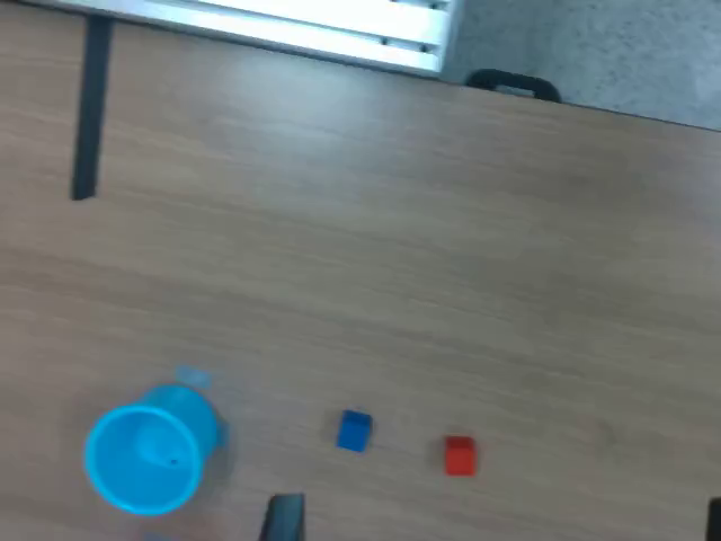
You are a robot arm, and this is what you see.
Determine the physical width of the red cube. Report lengths in inches. A rough figure will do. Answer: 1 inch
